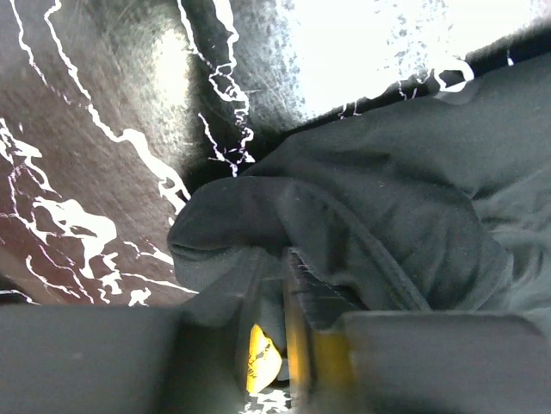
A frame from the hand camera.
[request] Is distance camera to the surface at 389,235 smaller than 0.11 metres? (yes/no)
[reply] no
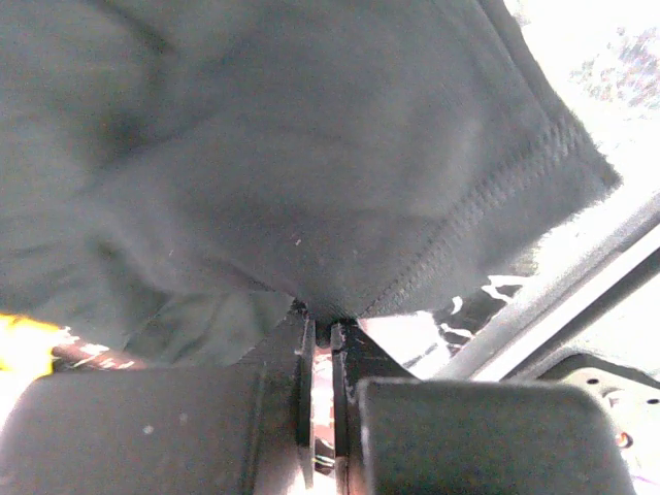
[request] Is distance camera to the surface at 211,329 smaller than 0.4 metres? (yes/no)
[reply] yes
